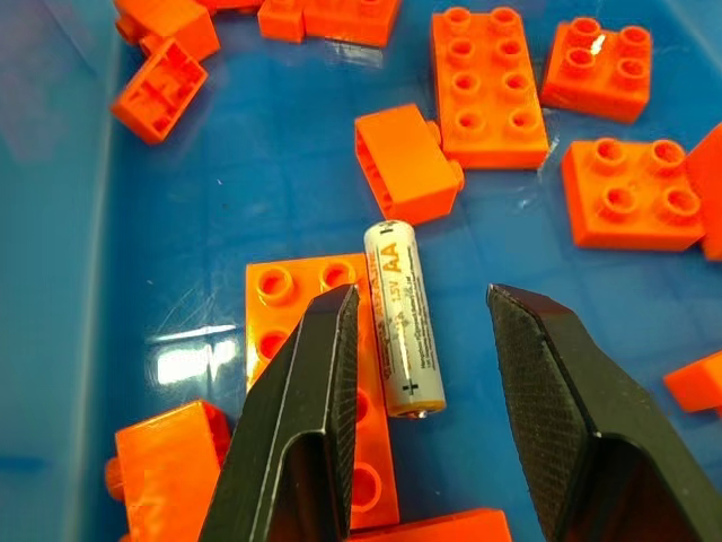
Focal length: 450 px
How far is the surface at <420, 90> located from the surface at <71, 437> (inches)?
roughly 6 inches

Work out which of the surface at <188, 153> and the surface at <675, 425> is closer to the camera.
the surface at <675, 425>

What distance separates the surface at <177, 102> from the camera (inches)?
roughly 6 inches

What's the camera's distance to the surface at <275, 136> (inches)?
roughly 6 inches

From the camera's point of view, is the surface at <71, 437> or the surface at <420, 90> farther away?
the surface at <420, 90>

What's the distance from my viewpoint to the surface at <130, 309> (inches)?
roughly 5 inches

